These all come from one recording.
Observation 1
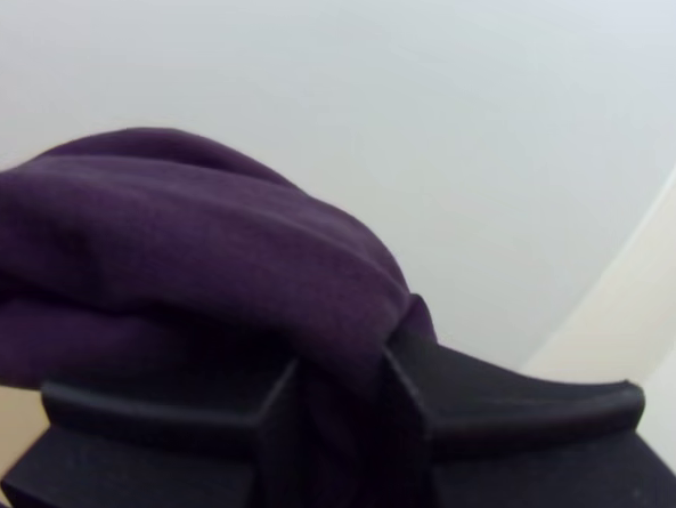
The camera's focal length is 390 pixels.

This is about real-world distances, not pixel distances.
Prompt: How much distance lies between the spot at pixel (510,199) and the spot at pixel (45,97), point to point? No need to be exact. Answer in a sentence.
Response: The estimated distance from the spot at pixel (45,97) to the spot at pixel (510,199) is 551 millimeters.

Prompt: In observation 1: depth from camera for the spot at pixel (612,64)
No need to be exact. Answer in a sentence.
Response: From the lens, the spot at pixel (612,64) is about 431 millimeters away.

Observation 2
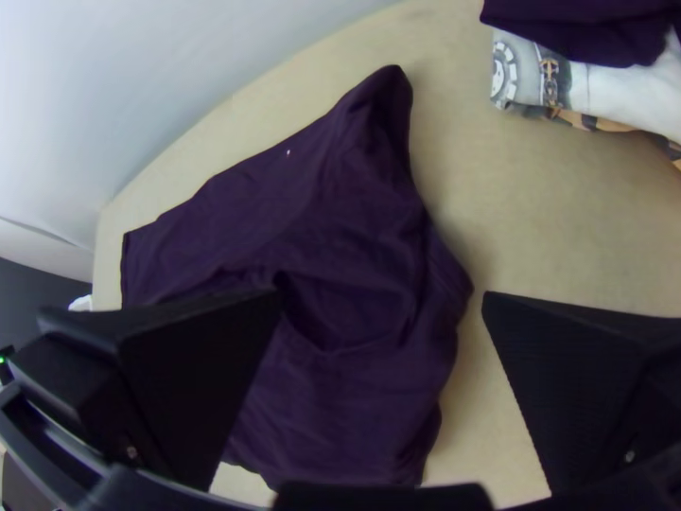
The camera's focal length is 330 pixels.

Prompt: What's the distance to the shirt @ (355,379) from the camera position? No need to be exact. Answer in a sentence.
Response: The estimated depth of the shirt @ (355,379) from the camera is 218 millimeters.

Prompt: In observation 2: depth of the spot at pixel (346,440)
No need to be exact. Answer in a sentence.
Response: The camera sees the spot at pixel (346,440) at a depth of 210 millimeters.

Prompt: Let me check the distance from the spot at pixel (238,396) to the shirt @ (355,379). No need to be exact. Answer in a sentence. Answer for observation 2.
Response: The direct distance between the spot at pixel (238,396) and the shirt @ (355,379) works out to 147 millimeters.

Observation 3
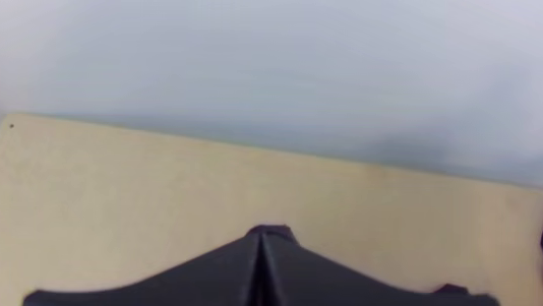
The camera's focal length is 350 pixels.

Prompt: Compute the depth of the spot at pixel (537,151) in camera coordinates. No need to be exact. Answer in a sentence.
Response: The estimated depth of the spot at pixel (537,151) from the camera is 594 millimeters.

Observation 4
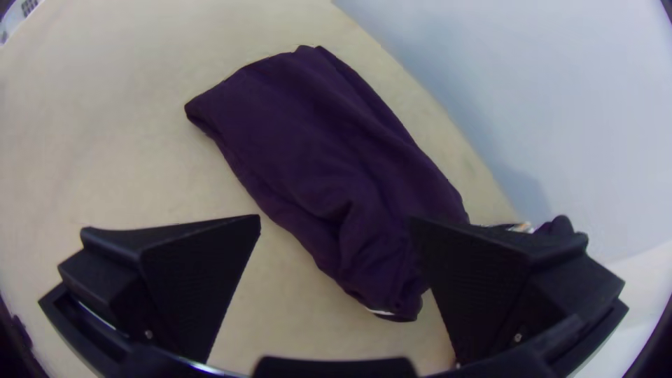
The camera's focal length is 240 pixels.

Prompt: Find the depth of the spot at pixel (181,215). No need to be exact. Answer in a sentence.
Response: The estimated depth of the spot at pixel (181,215) from the camera is 175 millimeters.

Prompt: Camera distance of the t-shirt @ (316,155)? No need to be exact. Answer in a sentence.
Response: The distance from the camera to the t-shirt @ (316,155) is 178 millimeters.

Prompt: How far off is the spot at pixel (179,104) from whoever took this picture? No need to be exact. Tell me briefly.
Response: The depth of the spot at pixel (179,104) is 202 millimeters.

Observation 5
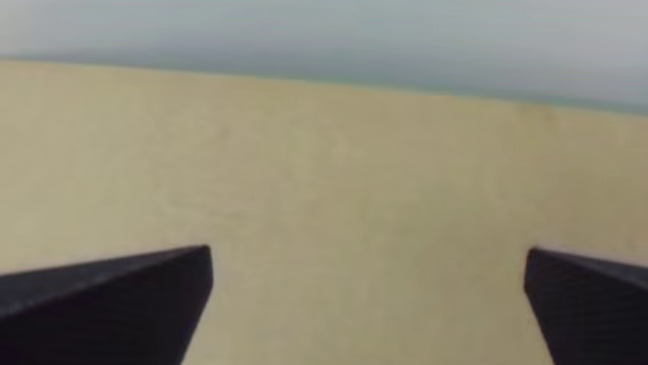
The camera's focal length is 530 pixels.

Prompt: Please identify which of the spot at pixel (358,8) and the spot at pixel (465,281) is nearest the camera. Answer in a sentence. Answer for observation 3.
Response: When the spot at pixel (358,8) and the spot at pixel (465,281) are compared by distance to the camera, the closer is the spot at pixel (358,8).

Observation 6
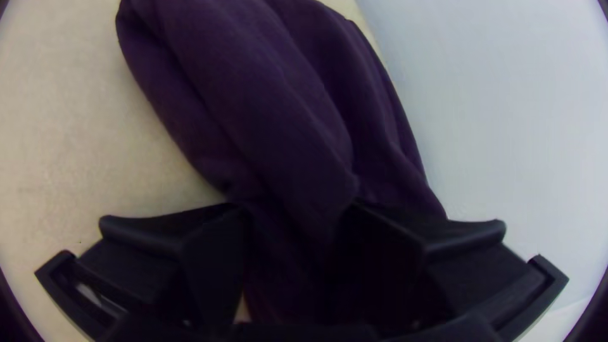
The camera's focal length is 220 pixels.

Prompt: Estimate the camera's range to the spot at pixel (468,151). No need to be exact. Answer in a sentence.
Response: The scene depth at the spot at pixel (468,151) is 276 millimeters.

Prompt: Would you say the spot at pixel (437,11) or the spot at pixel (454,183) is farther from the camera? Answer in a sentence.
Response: In this photo, of the spot at pixel (437,11) and the spot at pixel (454,183), the more distant one is the spot at pixel (454,183).

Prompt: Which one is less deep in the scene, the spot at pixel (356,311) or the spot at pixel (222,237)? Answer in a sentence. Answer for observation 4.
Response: From the camera's viewpoint, the closer of the spot at pixel (356,311) and the spot at pixel (222,237) is the spot at pixel (222,237).

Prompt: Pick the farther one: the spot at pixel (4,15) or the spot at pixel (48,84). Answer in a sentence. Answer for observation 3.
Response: Out of the spot at pixel (4,15) and the spot at pixel (48,84), the one further from the camera is the spot at pixel (48,84).

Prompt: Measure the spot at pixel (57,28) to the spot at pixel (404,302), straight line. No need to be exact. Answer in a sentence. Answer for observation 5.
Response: The real-world distance between the spot at pixel (57,28) and the spot at pixel (404,302) is approximately 392 millimeters.

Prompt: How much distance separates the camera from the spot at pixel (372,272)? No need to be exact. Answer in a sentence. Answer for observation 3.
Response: Judging by eye, the spot at pixel (372,272) is 428 millimeters from the camera.

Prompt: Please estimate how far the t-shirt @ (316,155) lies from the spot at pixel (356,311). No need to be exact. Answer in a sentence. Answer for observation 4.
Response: The distance from the t-shirt @ (316,155) to the spot at pixel (356,311) is 163 millimeters.

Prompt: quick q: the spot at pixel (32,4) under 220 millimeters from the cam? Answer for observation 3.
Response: no

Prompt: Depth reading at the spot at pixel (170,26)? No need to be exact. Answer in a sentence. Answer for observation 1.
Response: From where the picture was taken, the spot at pixel (170,26) is about 278 millimeters away.

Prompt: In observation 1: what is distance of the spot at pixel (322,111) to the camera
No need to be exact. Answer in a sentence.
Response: Seen from the camera, the spot at pixel (322,111) lies at a depth of 359 millimeters.

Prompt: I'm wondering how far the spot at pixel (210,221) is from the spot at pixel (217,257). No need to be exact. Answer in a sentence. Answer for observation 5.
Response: The actual distance between the spot at pixel (217,257) and the spot at pixel (210,221) is close to 31 millimeters.

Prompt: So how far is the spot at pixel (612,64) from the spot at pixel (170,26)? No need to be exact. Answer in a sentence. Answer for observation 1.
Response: Taking depth into account, the spot at pixel (612,64) and the spot at pixel (170,26) are 591 millimeters apart.

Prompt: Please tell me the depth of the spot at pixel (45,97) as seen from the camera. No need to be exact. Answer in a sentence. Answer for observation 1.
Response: The image puts the spot at pixel (45,97) at a depth of 266 millimeters.

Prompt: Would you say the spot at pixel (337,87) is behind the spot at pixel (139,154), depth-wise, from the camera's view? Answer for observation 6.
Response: yes

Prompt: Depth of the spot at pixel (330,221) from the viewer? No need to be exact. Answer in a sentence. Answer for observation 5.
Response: Measured from the camera, the spot at pixel (330,221) is 402 millimeters away.

